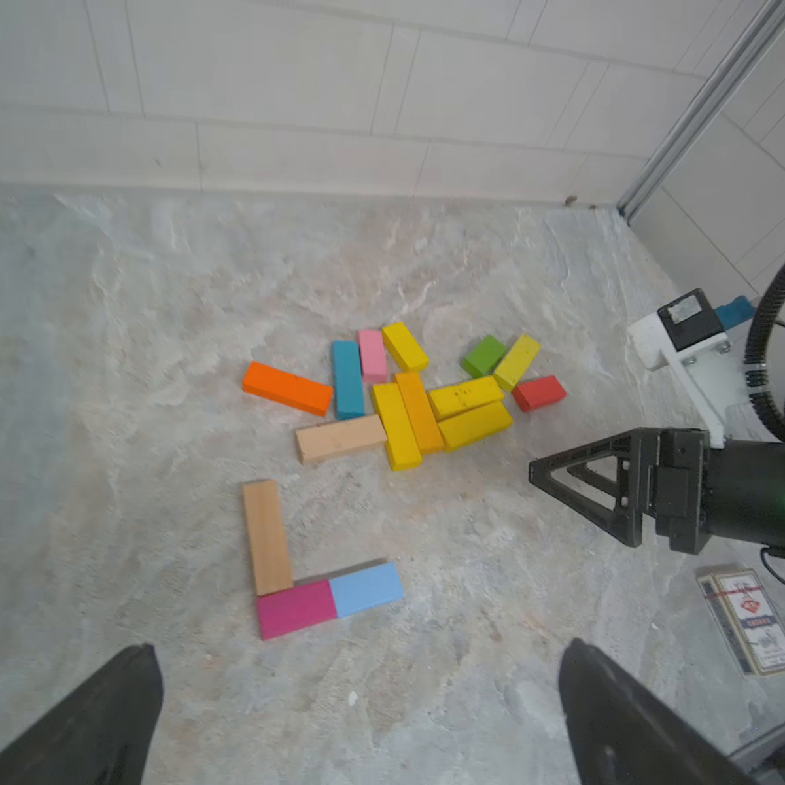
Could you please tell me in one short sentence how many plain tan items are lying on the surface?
There are two plain tan items.
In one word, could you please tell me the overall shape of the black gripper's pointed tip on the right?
Triangular
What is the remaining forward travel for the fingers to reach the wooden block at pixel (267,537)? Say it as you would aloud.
twenty-one centimetres
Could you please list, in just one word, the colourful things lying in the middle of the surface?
Blocks
